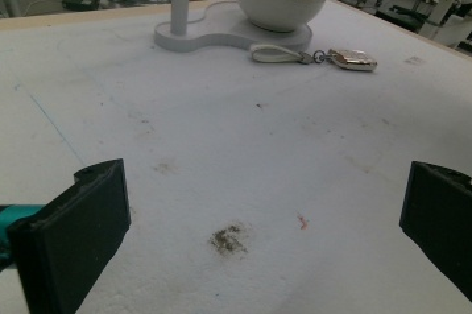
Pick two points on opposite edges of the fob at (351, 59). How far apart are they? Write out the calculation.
True size ≈ 6.7 cm
Edge pixels: (330, 59), (376, 61)
Apparent size = √((376 − 330)² + (61 − 59)²) = 46 px
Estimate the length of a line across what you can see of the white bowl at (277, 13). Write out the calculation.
True size ≈ 10.0 cm
Edge pixels: (245, 14), (317, 14)
Apparent size = 317 − 245 = 72 px
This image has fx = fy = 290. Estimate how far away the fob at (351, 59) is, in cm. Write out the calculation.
Depth = focal length × true size ÷ apparent size = 290 × 6.7 ÷ 46 = 42.2 cm
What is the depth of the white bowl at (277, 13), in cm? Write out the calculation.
Depth = focal length × true size ÷ apparent size = 290 × 10.0 ÷ 72 = 40.3 cm
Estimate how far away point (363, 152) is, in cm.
27.3
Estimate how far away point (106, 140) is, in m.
0.22
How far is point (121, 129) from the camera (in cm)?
23.5
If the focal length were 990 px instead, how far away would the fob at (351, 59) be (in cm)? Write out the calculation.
Depth = focal length × true size ÷ apparent size = 990 × 6.7 ÷ 46 = 144.2 cm
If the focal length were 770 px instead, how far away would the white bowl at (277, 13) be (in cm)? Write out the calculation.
Depth = focal length × true size ÷ apparent size = 770 × 10.0 ÷ 72 = 106.9 cm
